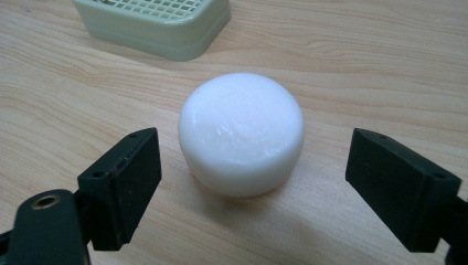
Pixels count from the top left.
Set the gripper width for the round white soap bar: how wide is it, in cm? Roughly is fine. approx. 6 cm
